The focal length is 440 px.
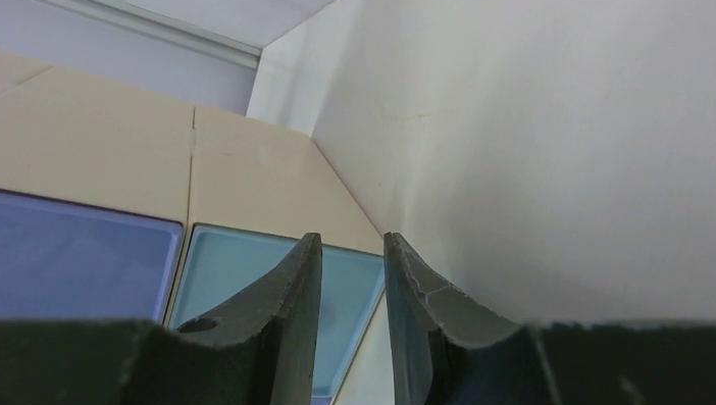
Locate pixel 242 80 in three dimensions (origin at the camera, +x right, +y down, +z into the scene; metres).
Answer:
(-0.175, -0.185, 0.658)

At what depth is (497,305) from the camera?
0.12 meters

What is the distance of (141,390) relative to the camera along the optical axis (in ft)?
0.11

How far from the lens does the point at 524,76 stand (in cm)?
12.9

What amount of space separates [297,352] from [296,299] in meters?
0.01

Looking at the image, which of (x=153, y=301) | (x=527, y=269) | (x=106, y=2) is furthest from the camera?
(x=106, y=2)

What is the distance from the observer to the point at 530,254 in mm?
115

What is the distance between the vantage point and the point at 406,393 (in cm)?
8.5

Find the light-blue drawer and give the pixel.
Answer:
[253,275]

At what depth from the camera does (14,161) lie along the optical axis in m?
0.14

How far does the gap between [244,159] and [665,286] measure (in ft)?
0.57

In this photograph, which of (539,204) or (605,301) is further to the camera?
(539,204)

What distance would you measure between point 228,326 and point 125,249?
0.09m

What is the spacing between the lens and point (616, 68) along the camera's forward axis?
10.1 cm

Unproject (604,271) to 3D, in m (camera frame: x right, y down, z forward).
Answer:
(0.053, 0.015, 0.095)

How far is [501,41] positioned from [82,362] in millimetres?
144

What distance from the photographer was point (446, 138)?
0.529ft

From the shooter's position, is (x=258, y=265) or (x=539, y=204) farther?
(x=258, y=265)
